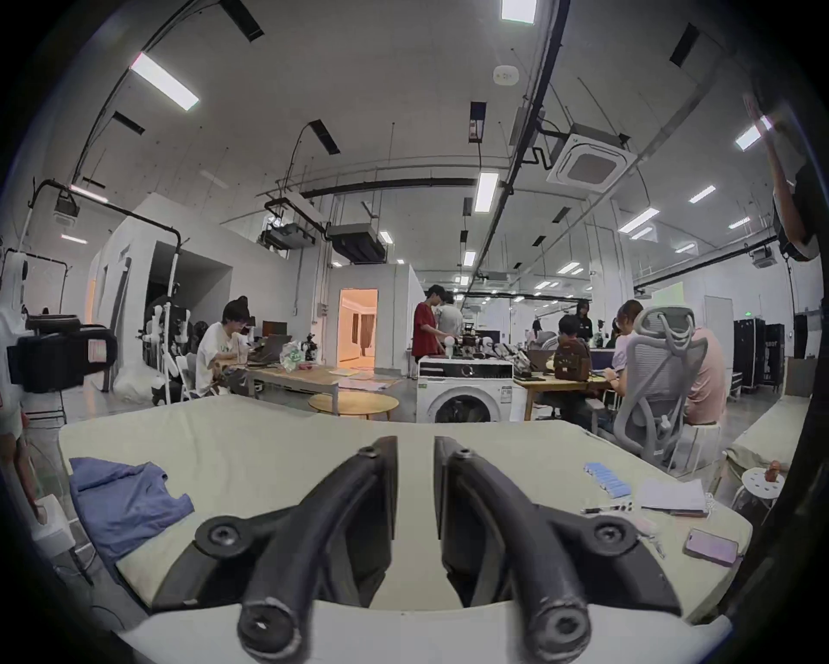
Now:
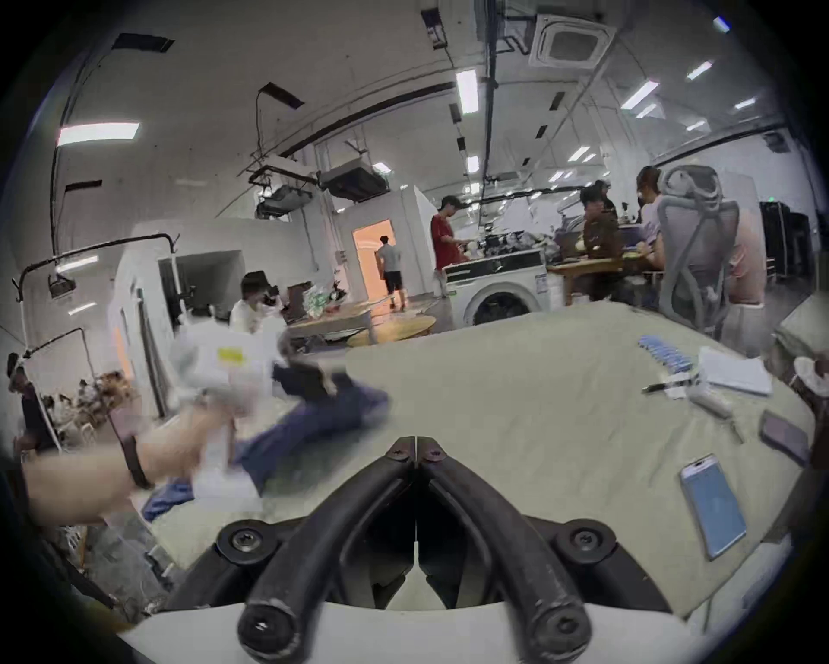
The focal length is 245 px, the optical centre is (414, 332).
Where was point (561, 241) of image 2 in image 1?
[533, 358]
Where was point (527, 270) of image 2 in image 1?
[496, 381]
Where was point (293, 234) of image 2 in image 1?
[286, 271]
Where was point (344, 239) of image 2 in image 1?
[330, 294]
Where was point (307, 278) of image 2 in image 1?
[284, 319]
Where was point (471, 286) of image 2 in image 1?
[441, 384]
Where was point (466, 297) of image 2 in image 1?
[434, 393]
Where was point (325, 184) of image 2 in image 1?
[331, 236]
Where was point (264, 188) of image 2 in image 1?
[275, 218]
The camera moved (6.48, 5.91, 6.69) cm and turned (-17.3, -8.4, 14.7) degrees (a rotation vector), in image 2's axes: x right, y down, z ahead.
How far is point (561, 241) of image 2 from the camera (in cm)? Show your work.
Match in image 1: (533, 358)
Lens distortion: too large to triangulate
Depth ≈ 138.0 cm
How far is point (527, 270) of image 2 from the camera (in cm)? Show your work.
Match in image 1: (496, 381)
Lens distortion: too large to triangulate
Depth ≈ 124.5 cm
